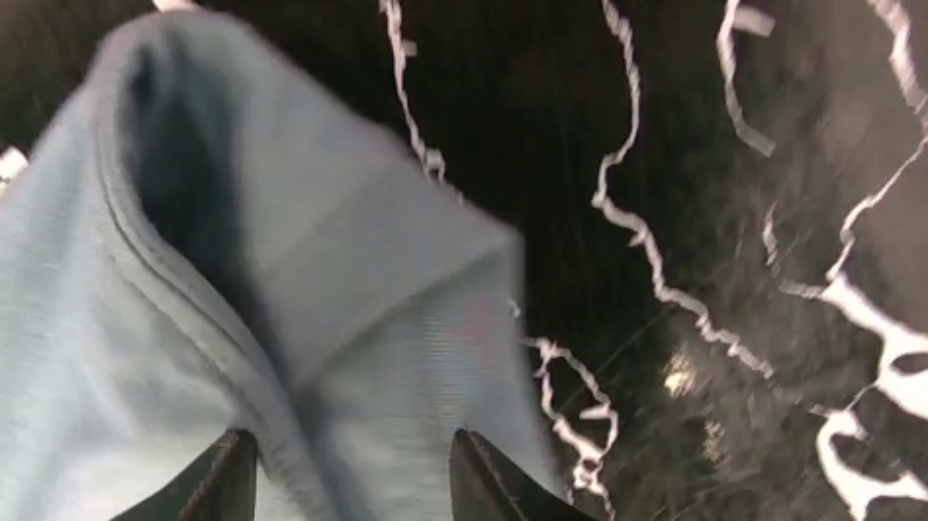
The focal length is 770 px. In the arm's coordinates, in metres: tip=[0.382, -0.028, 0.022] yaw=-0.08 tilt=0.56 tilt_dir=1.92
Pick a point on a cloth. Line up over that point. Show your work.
Cloth: pixel (216, 253)
Where the gripper would land: (360, 432)
Offset right in the picture ≈ -0.028 m
Offset up in the picture ≈ 0.036 m
Picture right, in the arm's axes = (cos(yaw), sin(yaw)) = (cos(-0.08), sin(-0.08)) = (0.997, -0.080)
Picture up, in the arm's axes = (-sin(yaw), cos(yaw)) = (0.080, 0.997)
Move = offset right × picture right + offset up × picture up = -0.028 × (0.997, -0.080) + 0.036 × (0.080, 0.997) = (-0.025, 0.038) m
Goal = tip + move = (0.382, -0.028) + (-0.025, 0.038) = (0.357, 0.010) m
Distance to move = √((-0.025)² + 0.038²) = 0.045 m
Lined up already (within 0.02 m)? 0.045 ≥ 0.02, so no
